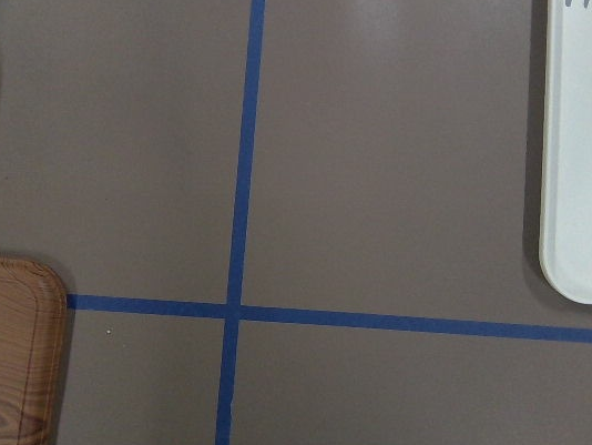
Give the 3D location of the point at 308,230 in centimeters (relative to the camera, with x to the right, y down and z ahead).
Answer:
(0.9, 0.5, 36.7)

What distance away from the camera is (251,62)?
14.62 inches

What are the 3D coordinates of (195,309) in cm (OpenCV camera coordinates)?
(-7.0, 6.0, 36.2)

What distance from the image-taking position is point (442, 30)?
1.233ft

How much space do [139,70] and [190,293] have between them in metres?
0.163

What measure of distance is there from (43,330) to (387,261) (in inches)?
9.33

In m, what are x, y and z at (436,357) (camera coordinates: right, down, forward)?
(0.099, 0.096, 0.365)

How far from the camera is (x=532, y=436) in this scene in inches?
14.30

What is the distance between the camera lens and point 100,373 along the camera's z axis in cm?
35.9

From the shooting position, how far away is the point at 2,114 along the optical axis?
0.365 metres

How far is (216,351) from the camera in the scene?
361 mm

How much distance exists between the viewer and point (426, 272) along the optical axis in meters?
0.367

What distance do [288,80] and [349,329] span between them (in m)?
0.183

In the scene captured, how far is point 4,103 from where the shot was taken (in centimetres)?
36.6

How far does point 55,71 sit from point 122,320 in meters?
0.182

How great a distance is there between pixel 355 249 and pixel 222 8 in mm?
199

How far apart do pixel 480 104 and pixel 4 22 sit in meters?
0.348

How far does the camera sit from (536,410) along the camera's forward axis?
36.4 centimetres
